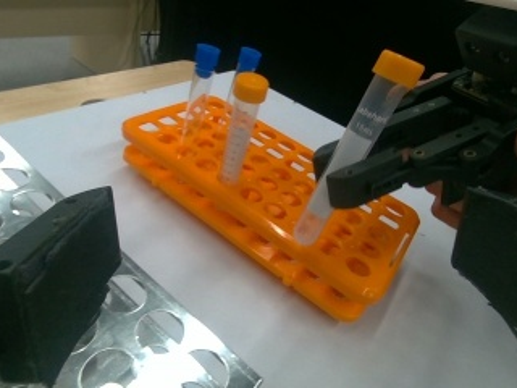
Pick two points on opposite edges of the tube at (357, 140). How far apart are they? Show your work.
Real size ~ 12.3 cm
Opposite edges: (299, 243), (405, 57)
Size in the image = sqrt((405 - 299)**2 + (243 - 57)**2) = 214 px
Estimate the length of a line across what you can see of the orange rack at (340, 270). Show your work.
Real size ~ 24.2 cm
Opposite edges: (132, 118), (394, 275)
Size in the image = sqrt((394 - 132)**2 + (275 - 118)**2) = 305 px
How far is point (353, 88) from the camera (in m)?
1.08
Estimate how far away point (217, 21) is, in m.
1.33
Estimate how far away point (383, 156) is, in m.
0.18
